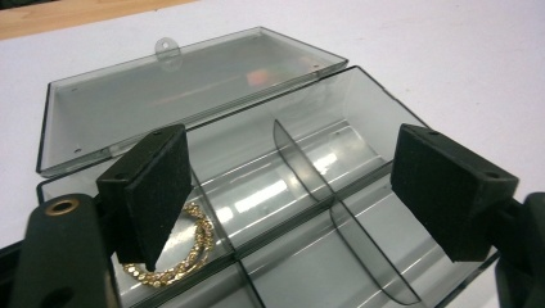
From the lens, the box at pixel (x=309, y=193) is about 170 millimeters away.
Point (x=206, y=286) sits 137 millimeters from the camera.
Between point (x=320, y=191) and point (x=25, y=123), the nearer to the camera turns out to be point (x=320, y=191).
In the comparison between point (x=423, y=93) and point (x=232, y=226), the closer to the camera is point (x=232, y=226).
